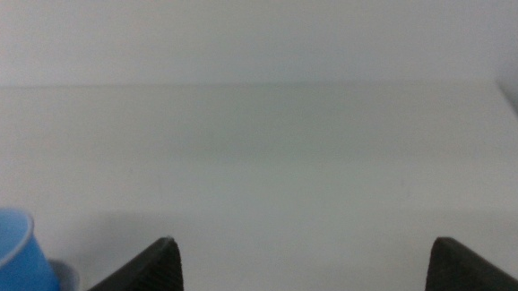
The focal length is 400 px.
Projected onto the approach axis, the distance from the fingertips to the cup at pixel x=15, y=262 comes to 13.0 centimetres.
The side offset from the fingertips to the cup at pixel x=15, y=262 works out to 18.6 centimetres to the left.
